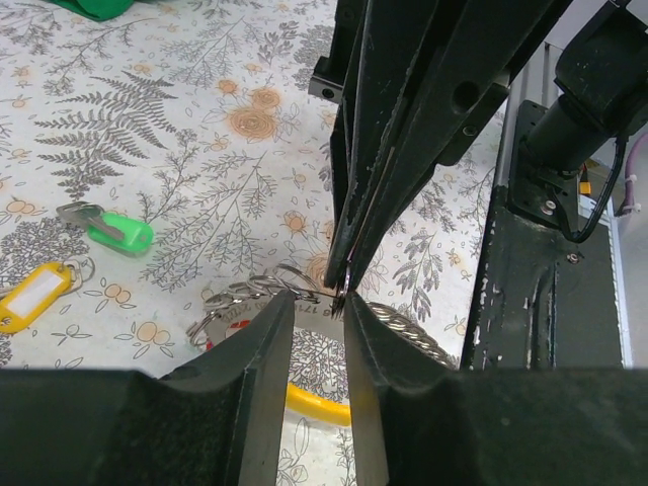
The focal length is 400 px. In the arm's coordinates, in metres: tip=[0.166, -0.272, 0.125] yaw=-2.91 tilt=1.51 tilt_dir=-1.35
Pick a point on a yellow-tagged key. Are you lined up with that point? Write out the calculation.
Yellow-tagged key: at (51, 278)
Where the gripper would land if lowered straight down: (278, 387)
Error right in the picture ≈ -0.145 m
Error up in the picture ≈ 0.054 m
Picture right, in the arm's axes = (cos(yaw), sin(yaw)) = (cos(-2.91), sin(-2.91)) = (-0.973, -0.230)
Picture up, in the arm's axes = (-sin(yaw), cos(yaw)) = (0.230, -0.973)
Move = error right × picture right + error up × picture up = -0.145 × (-0.973, -0.230) + 0.054 × (0.230, -0.973) = (0.154, -0.019) m
Goal = tip + move = (0.166, -0.272) + (0.154, -0.019) = (0.320, -0.291) m
Distance to move = √(0.154² + (-0.019)²) = 0.155 m
Lined up (within 0.02 m)? 0.155 ≥ 0.02, so no
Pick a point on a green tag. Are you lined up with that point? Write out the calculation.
Green tag: at (138, 233)
Where the gripper would land if lowered straight down: (278, 387)
Error right in the picture ≈ -0.102 m
Error up in the picture ≈ 0.090 m
Picture right, in the arm's axes = (cos(yaw), sin(yaw)) = (cos(-2.91), sin(-2.91)) = (-0.973, -0.230)
Picture up, in the arm's axes = (-sin(yaw), cos(yaw)) = (0.230, -0.973)
Move = error right × picture right + error up × picture up = -0.102 × (-0.973, -0.230) + 0.090 × (0.230, -0.973) = (0.120, -0.064) m
Goal = tip + move = (0.166, -0.272) + (0.120, -0.064) = (0.286, -0.336) m
Distance to move = √(0.120² + (-0.064)²) = 0.136 m
Lined up (within 0.02 m)? 0.136 ≥ 0.02, so no
